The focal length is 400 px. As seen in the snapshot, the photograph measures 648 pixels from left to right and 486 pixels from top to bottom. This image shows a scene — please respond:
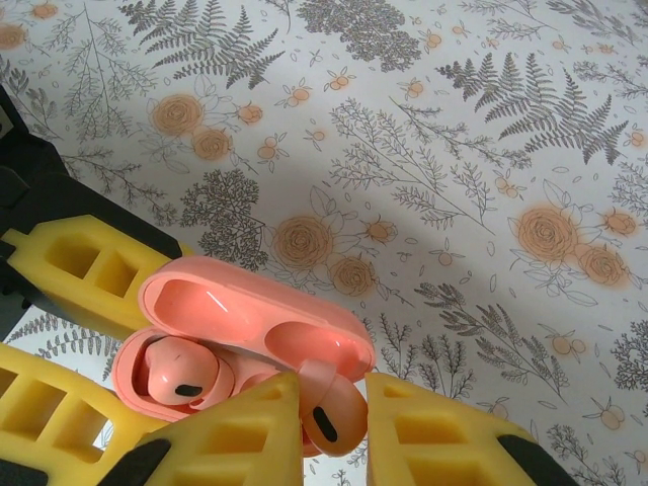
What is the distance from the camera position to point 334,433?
0.085m

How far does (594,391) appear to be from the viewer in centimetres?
23.9

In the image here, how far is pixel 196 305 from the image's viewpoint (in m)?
0.096

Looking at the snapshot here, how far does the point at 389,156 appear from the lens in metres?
0.300

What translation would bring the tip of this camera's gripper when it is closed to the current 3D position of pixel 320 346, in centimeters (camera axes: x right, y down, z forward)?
(-0.3, -0.9, 0.9)

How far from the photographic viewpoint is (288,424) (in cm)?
6.8

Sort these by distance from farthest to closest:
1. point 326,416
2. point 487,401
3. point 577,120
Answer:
point 577,120 → point 487,401 → point 326,416

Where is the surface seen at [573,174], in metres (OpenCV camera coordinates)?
(0.187, -0.052, 0.298)

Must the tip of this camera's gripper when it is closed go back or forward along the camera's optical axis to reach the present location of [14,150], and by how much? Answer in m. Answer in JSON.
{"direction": "forward", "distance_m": 0.025}

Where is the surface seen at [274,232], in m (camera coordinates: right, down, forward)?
(-0.036, -0.007, 0.274)

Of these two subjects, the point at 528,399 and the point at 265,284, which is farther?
the point at 528,399

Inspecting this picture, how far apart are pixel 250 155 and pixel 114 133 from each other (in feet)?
0.355

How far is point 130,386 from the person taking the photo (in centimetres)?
9.3

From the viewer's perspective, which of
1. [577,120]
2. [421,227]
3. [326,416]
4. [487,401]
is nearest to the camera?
[326,416]

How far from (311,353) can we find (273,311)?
0.72 inches

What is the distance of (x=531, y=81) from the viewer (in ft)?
1.086

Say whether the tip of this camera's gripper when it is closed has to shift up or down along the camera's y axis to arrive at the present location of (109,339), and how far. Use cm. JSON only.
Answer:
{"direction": "down", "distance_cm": 2.5}

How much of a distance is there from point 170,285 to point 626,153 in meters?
0.354

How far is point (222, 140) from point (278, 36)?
0.116m

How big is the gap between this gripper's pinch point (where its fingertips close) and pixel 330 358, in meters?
0.011

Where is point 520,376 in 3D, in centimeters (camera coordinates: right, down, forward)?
(12.0, 8.2, 24.2)

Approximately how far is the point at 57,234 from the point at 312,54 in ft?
0.964

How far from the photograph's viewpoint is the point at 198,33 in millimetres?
343

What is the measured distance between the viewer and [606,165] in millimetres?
301

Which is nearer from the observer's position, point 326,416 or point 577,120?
point 326,416

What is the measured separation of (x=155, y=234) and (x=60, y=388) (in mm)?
43
